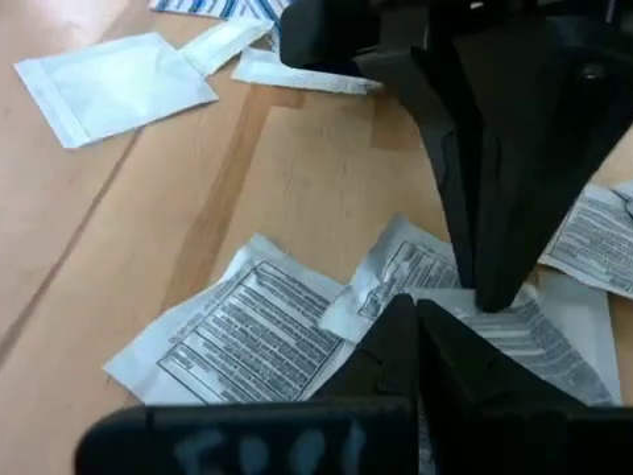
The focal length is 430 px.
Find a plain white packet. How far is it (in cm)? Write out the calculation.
Position in the image: (111, 86)
Endpoints: (39, 107), (184, 59)
Size in the image = √((184 − 39)² + (107 − 59)²) = 153 px
Real size ≈ 5.9 cm
Depth = focal length × real size ÷ size in the image = 430 × 5.9 ÷ 153 = 16.6 cm
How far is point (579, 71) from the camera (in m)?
0.092
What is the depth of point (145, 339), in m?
0.113
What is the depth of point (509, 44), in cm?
9.3
